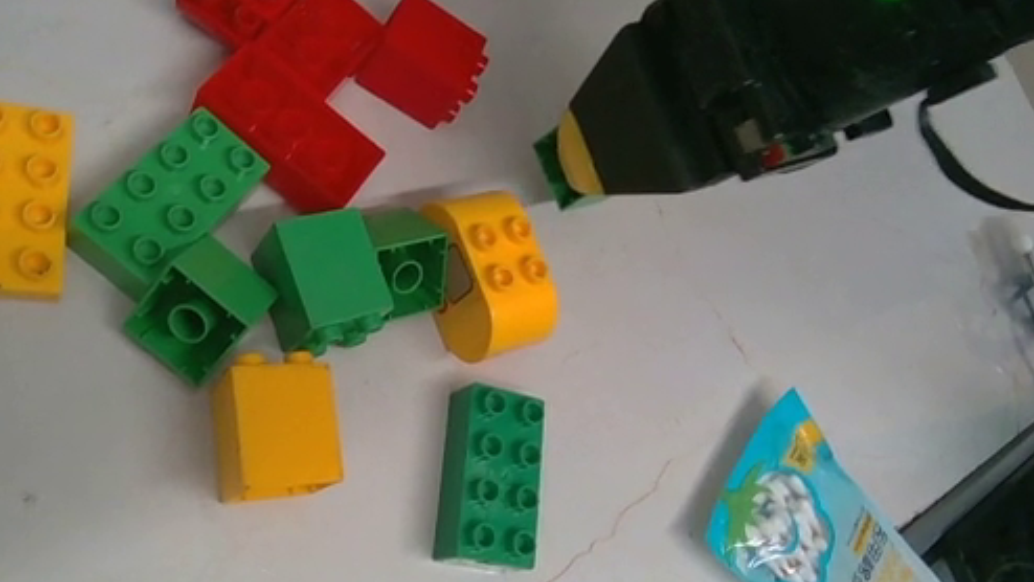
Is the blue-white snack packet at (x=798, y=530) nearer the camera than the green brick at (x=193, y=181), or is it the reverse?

The green brick.

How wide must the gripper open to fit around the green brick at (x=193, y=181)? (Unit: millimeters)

30 mm.

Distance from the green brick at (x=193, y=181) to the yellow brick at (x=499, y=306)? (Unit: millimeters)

113 mm.

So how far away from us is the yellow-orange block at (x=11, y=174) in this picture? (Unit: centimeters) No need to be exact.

26 cm.

